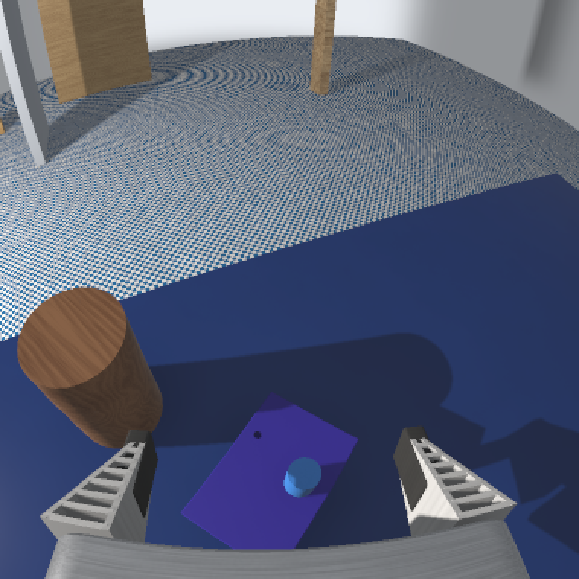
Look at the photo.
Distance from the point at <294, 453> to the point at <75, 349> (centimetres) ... 11.6
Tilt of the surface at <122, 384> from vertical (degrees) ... 0
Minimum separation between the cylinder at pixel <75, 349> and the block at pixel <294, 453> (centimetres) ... 5.6
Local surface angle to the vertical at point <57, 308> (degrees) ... 90
